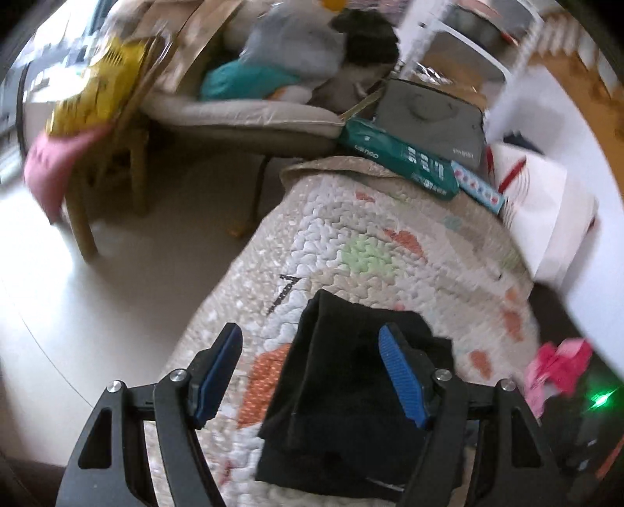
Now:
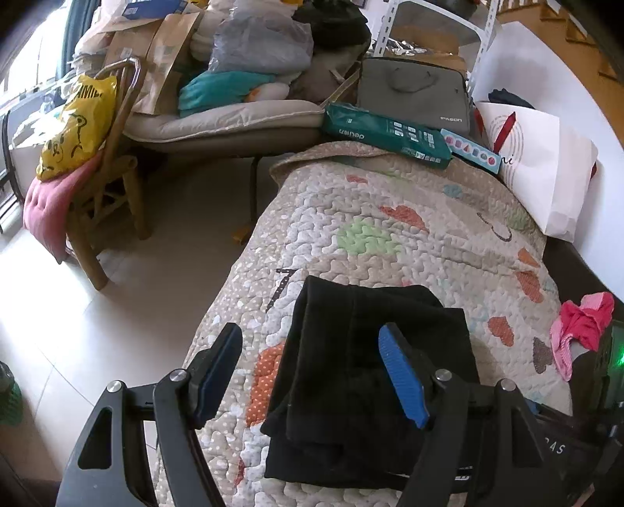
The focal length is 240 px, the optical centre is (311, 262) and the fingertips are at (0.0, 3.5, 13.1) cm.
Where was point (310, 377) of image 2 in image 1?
[313, 388]
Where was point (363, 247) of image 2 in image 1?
[365, 266]
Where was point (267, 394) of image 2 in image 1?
[262, 398]
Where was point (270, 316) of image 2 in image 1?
[271, 321]
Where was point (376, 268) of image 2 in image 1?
[375, 288]
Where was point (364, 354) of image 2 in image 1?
[363, 370]
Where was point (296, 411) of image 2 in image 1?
[298, 420]
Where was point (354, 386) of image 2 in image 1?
[351, 399]
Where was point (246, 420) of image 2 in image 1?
[237, 421]
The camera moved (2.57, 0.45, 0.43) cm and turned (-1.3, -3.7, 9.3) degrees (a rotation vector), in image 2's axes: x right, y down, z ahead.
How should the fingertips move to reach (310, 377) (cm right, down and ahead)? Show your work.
Same point in image 1: (313, 388)
Lens distortion: too large to triangulate
Depth by eye ≈ 14.1 cm
Right of the camera ≈ -0.1 cm
Down from the camera ≈ 7.3 cm
From the fingertips = (right, down, depth) - fingertips = (-0.1, 7.3, 14.1) - (0.0, 3.5, 13.1) = (-0.1, 3.8, 1.0) cm
Between the fingers? no
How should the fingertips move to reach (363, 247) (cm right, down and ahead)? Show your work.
Same point in image 1: (365, 266)
Lens distortion: small
Corrected for the turn = (365, 266) rotated by (1.3, 3.7, -9.3) degrees = (381, 250)
Shift in x = 381 - 363 = 18 px
Pixels from centre = 381 - 311 = 70 px
Depth = (focal length * move right - pixels from centre * move ahead) / shift = (240 * 2.57 - 70 * 0.43) / 18 = (616.8 - 30.1) / 18 = 586.7 / 18 = 32.6 cm
Right of the camera ≈ 7.3 cm
Down from the camera ≈ -2.1 cm
From the fingertips = (right, down, depth) - fingertips = (7.3, -2.1, 32.6) - (0.0, 3.5, 13.1) = (7.3, -5.6, 19.5) cm
Between the fingers? no
